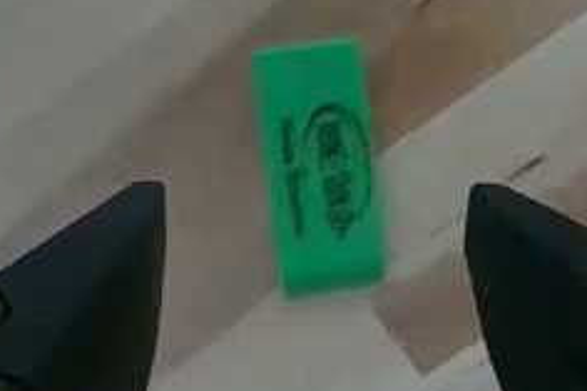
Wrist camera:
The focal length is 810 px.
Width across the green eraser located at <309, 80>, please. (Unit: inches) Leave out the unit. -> 0.7
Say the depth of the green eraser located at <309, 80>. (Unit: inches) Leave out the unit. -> 5.6
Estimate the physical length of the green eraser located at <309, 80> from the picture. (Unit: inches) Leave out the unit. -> 1.8
